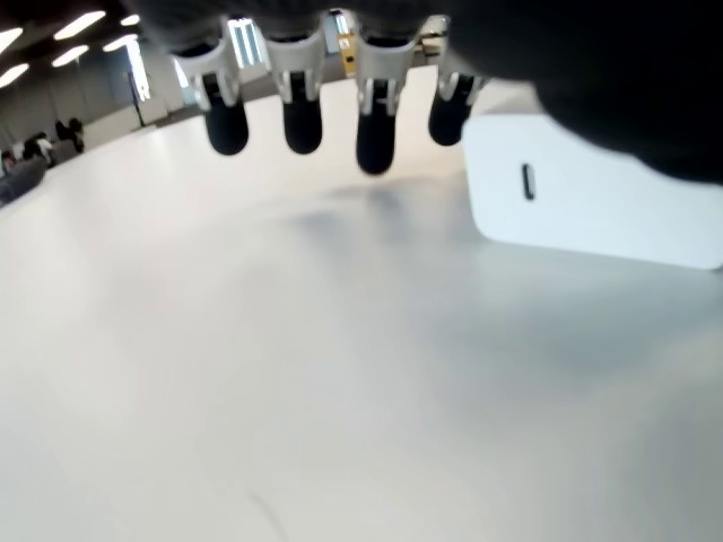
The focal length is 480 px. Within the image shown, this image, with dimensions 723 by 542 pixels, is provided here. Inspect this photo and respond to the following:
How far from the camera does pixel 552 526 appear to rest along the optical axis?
44 millimetres

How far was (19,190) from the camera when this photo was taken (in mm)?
469

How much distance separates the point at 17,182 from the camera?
1.518ft
